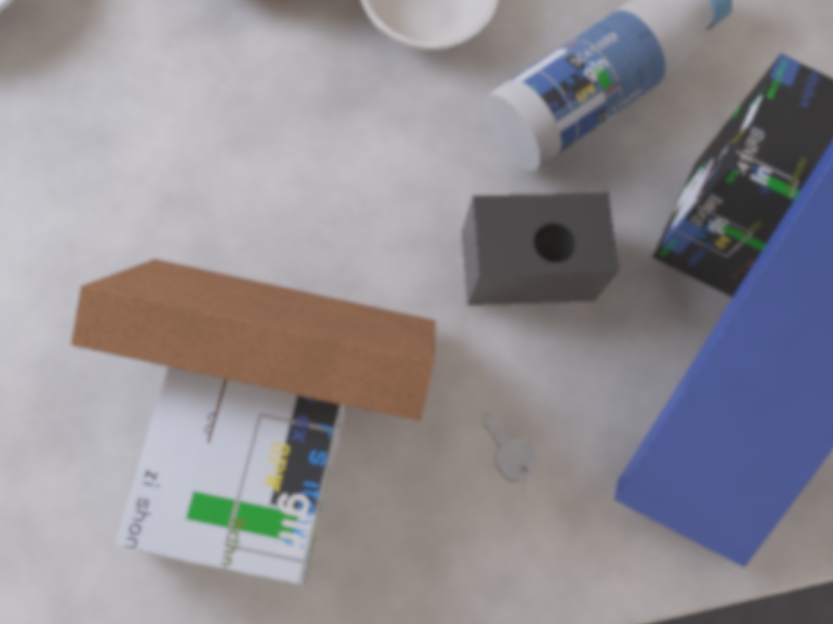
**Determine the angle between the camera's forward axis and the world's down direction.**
approx. 17 deg

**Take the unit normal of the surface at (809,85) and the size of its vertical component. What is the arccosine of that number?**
approx. 0 deg

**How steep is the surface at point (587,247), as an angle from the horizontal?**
approx. 0 deg

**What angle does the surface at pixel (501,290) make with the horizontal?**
approx. 90 deg

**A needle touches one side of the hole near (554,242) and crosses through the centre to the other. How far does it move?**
approx. 0.022 m

